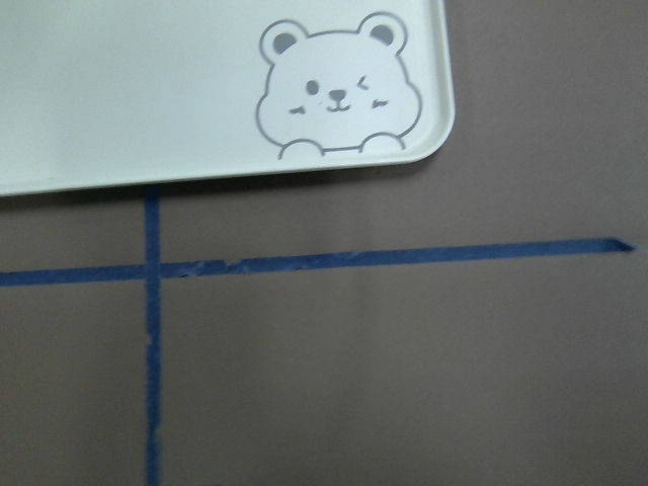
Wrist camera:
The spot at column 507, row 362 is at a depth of 307 mm.
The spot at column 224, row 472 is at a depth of 300 mm.
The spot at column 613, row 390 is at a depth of 305 mm.
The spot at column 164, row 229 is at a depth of 315 mm.
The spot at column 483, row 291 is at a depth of 311 mm.
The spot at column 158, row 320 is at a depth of 310 mm.
